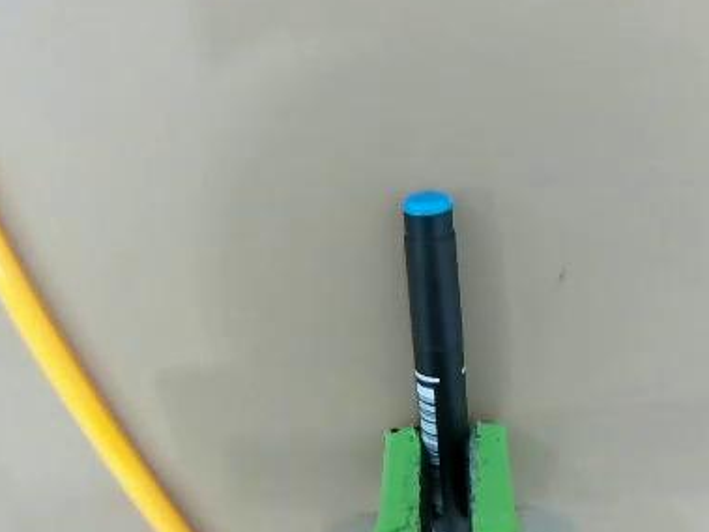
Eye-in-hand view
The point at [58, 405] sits 0.15 metres from the camera.
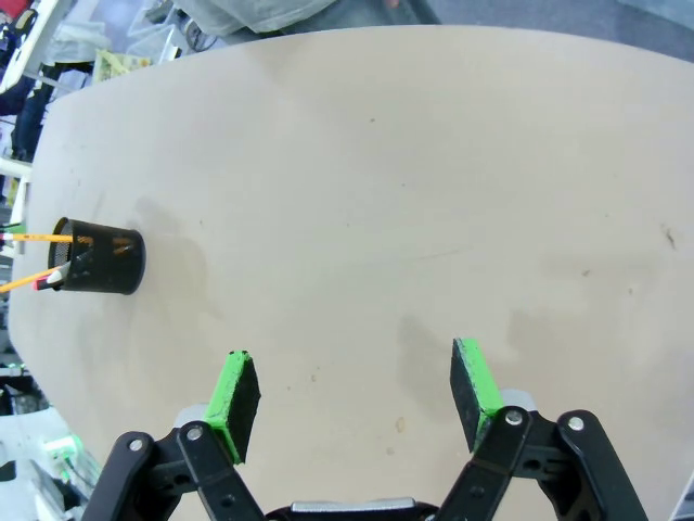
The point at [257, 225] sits 0.34 metres from the camera.
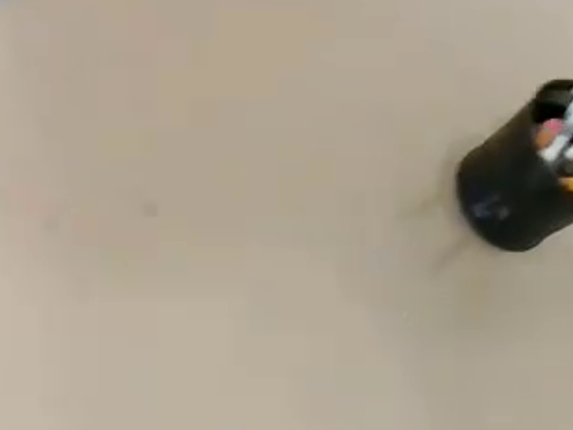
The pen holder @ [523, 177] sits 0.37 metres from the camera.
